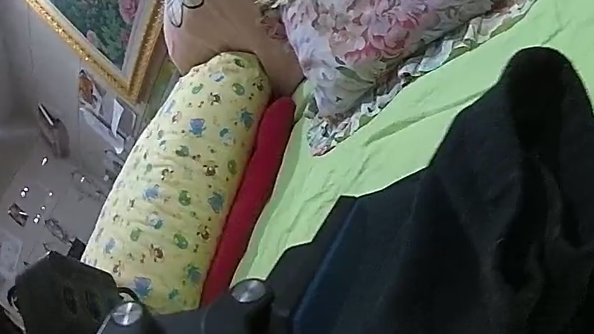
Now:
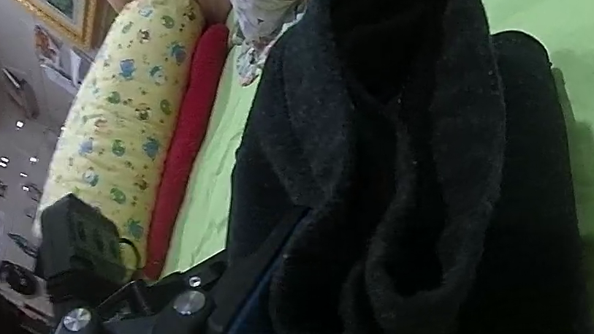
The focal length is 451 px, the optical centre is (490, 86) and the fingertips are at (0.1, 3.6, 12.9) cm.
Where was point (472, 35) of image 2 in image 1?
[583, 117]
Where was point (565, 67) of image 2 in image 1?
out of view
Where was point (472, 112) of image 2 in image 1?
[587, 163]
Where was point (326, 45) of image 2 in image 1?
[509, 120]
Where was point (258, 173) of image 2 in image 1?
[436, 203]
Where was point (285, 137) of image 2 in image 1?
[463, 178]
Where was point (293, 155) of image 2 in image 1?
[467, 190]
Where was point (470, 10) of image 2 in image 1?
[580, 101]
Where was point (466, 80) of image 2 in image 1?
[581, 144]
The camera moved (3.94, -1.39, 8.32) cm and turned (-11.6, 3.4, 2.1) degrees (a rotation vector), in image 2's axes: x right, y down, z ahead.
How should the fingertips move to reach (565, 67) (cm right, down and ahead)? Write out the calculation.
Same point in image 1: out of view, so can't triangulate
Depth ≈ 17.4 cm
Right of the camera = (x - centre x) × depth / focal length = (565 - 490) × 17.4 / 451 = 2.9 cm
Down from the camera = (y - centre y) × depth / focal length = (67 - 86) × 17.4 / 451 = -0.7 cm
From the fingertips = (right, down, depth) - fingertips = (2.9, -0.7, 17.4) - (0.1, 3.6, 12.9) = (2.8, -4.3, 4.5) cm
Would the fingertips close on that exact spot? no
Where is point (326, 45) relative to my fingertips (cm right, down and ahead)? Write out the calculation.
Same point in image 1: (509, 120)
Lens distortion: small
With the camera's turn undone = (509, 120) rotated by (11.6, -3.4, -2.1) degrees = (482, 28)
Parallax in x = 482 - 326 = 156 px
Pixels from centre = 482 - 490 = -8 px
Depth = (focal length × move right - pixels from centre × move ahead) / parallax = (451 × 3.94 - (-8) × 8.32) / 156 = (1776.94 - (-66.56)) / 156 = 1843.5 / 156 = 11.8 cm
Right of the camera ≈ -4.5 cm
Down from the camera ≈ -1.1 cm
From the fingertips = (right, down, depth) - fingertips = (-4.5, -1.1, 11.8) - (0.1, 3.6, 12.9) = (-4.6, -4.7, -1.1) cm
Would the fingertips close on that exact spot? no
